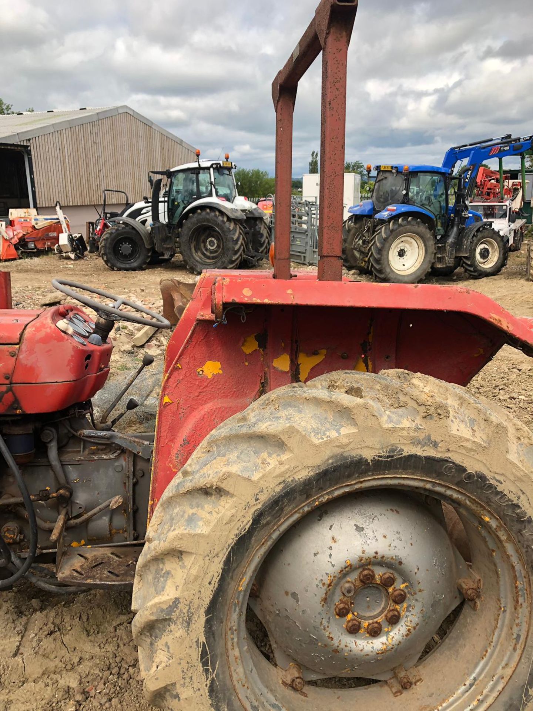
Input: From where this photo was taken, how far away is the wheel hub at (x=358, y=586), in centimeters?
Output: 164.3 cm
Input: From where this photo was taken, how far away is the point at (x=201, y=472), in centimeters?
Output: 160.6 cm
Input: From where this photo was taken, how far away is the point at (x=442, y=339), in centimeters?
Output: 181.3 cm
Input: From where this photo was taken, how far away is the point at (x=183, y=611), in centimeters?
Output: 159.6 cm
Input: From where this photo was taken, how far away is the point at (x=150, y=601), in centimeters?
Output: 159.9 cm
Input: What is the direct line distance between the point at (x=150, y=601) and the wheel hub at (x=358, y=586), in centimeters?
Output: 46.7 cm
